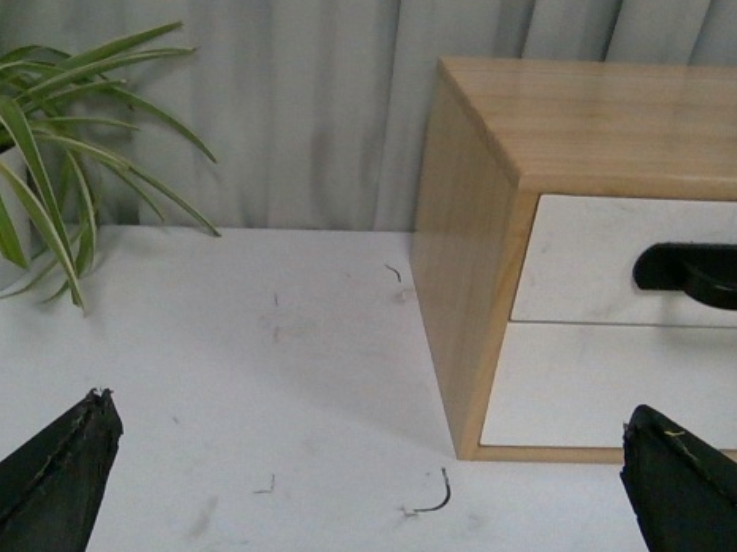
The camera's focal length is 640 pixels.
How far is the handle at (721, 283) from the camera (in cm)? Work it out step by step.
Real size ≈ 3.4 cm
Endpoints: (721, 309), (723, 245)
Size in the image = √((723 - 721)² + (309 - 245)²) = 64 px
Distance = focal length · real size / size in the image = 640 · 3.4 / 64 = 34.0 cm
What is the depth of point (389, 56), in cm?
57.4
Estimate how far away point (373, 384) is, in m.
0.482
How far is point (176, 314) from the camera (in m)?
0.553
